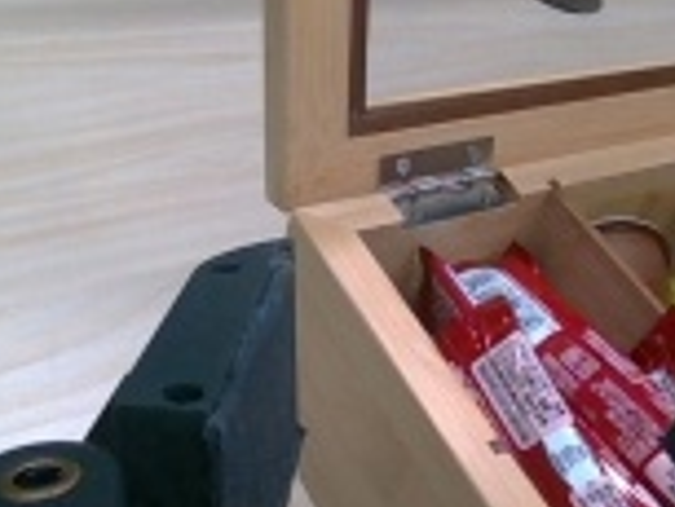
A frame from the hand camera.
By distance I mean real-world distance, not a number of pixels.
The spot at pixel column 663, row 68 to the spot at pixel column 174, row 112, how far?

Approximately 7.3 inches

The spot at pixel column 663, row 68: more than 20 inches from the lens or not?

No

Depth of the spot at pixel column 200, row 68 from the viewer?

Approximately 15.9 inches

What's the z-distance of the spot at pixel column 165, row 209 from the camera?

Approximately 13.4 inches

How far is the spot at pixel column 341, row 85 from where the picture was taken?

Approximately 9.4 inches

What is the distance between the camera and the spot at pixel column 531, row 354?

Approximately 8.5 inches

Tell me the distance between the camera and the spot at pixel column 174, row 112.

Approximately 15.0 inches

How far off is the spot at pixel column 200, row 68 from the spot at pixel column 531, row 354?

Approximately 9.3 inches

